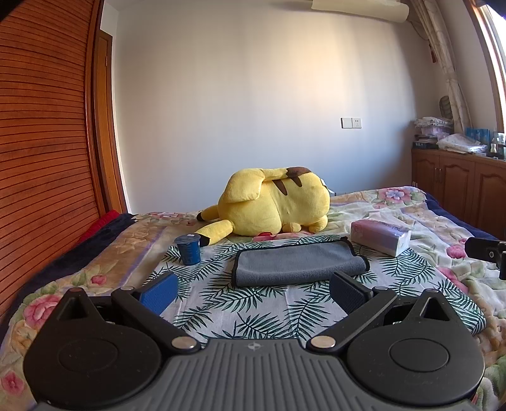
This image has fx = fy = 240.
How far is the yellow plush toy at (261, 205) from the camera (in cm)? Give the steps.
True size ~ 21.4 cm
Edge pixels: (257, 168), (264, 232)
Size in the image = sqrt((264 - 257)**2 + (232 - 168)**2) = 64 px
Distance from the camera = focal length * true size / size in the image = 240 * 21.4 / 64 = 80.2 cm
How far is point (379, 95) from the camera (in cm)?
154.1
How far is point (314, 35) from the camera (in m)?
1.409
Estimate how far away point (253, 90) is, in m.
1.579
